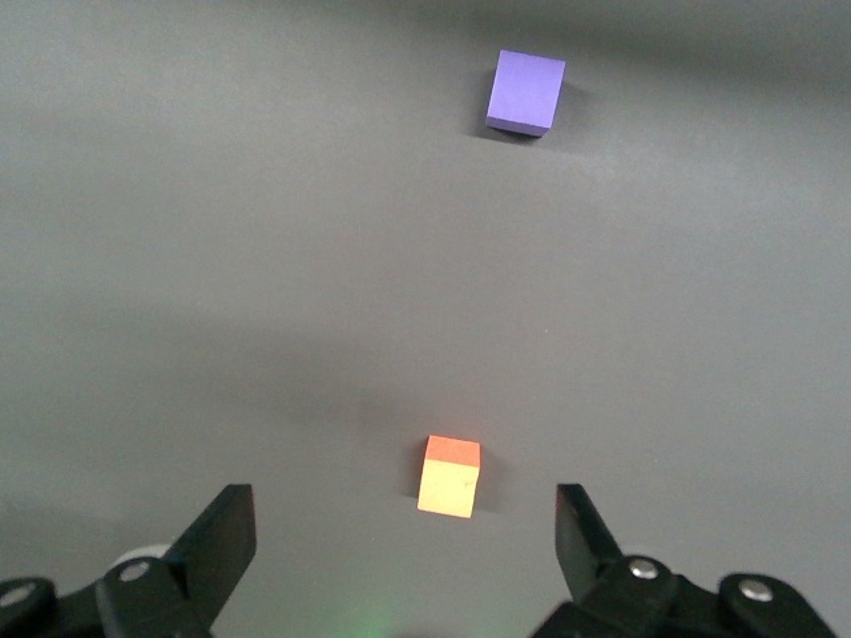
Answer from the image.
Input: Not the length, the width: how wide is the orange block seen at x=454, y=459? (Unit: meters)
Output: My estimate is 0.058 meters.
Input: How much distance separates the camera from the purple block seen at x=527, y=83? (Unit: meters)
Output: Roughly 0.473 meters.
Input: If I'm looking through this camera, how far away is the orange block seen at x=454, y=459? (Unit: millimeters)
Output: Its depth is about 569 millimeters.
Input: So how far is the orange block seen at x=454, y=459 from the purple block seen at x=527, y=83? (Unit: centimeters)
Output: Just about 39.0 centimeters.
